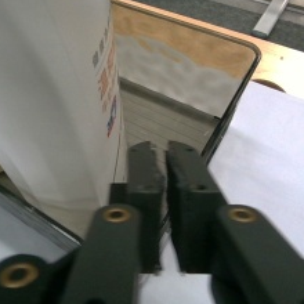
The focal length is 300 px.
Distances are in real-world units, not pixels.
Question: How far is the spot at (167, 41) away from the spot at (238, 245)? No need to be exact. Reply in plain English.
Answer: roughly 0.18 metres

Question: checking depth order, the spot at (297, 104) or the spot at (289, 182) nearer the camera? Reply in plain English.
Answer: The spot at (289, 182) is closer.

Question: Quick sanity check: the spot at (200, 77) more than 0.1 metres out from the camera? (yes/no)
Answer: yes

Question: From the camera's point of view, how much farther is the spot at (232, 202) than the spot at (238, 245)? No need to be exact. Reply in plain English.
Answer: Around 0.15 metres, I think.

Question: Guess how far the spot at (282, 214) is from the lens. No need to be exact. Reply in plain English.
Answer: The spot at (282, 214) sits about 0.21 metres away.

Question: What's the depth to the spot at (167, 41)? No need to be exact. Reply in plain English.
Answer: The depth is 0.22 metres.

